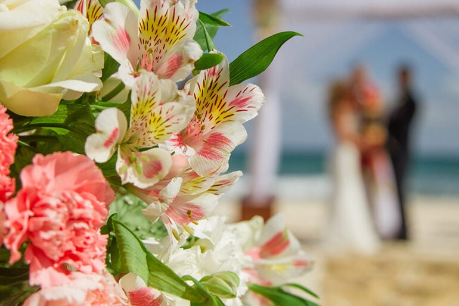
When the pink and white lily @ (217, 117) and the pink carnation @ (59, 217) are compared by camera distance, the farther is the pink and white lily.
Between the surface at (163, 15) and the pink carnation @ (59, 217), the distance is 13.0 cm.
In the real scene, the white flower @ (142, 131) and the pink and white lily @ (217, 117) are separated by 5.1 cm, point to point.
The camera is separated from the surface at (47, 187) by 47.0 cm.
